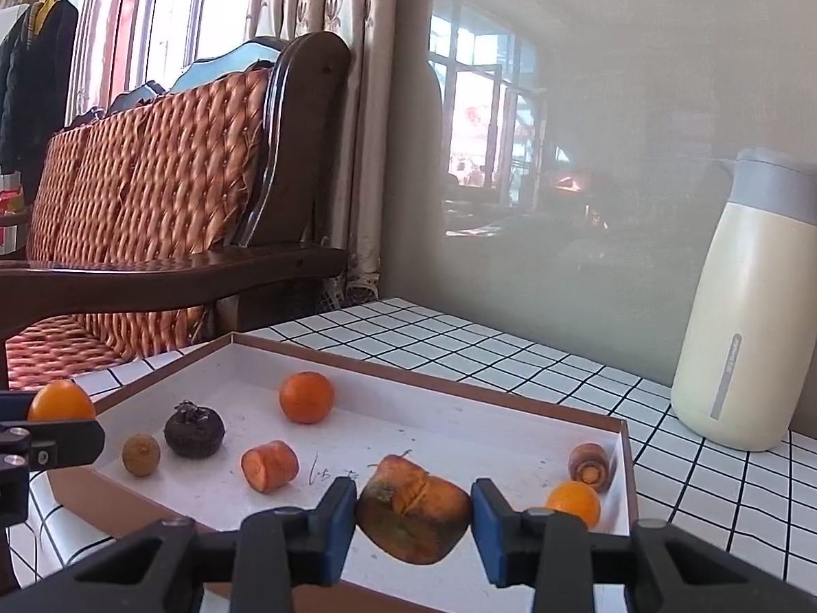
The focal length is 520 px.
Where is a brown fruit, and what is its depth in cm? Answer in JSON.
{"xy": [409, 510], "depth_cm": 12.8}
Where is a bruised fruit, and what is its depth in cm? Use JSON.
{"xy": [195, 430], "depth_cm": 32.9}
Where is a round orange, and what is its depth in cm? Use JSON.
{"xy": [577, 498], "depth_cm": 28.7}
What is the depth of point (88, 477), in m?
0.23
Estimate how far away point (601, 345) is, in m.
0.63
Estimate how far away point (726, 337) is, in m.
0.40
